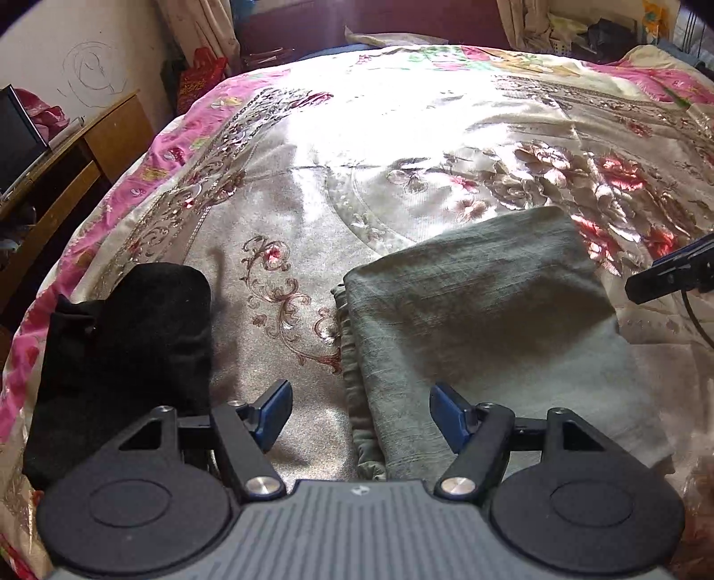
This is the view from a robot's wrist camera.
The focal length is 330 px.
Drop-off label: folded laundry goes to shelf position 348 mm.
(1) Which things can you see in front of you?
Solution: I can see a folded black cloth item, a folded grey-green cloth item, a flowered bedspread, a wooden piece of furniture with a dark screen on it, a red bag and curtains.
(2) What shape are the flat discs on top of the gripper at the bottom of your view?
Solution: Round
(3) How much is the distance from the black garment at pixel x=121, y=348 to the grey-green pants at pixel x=482, y=321 in meters? Leave out the unit.
Solution: 0.291
(4) So how far is the spot at x=151, y=396 from the flowered bedspread at pixel x=357, y=156 in meters? Leave out the unit.
Solution: 0.341
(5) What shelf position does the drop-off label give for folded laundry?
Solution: The label gives shelf position 348 mm.
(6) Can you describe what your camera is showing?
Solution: My gripper is in front of a bed with a shiny floral cover, where two folded cloth items, one black and one grey-green, lie side by side.
